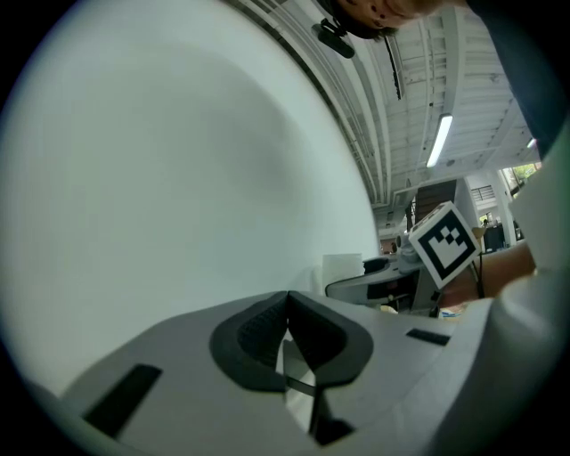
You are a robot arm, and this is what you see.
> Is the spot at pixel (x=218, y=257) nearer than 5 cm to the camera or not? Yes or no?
No
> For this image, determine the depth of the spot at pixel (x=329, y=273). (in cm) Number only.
17
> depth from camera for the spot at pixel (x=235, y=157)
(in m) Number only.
0.13
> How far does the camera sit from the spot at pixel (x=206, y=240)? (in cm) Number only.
10
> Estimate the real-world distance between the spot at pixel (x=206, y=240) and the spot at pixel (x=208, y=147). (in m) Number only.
0.09
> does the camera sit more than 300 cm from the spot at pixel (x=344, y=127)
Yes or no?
No
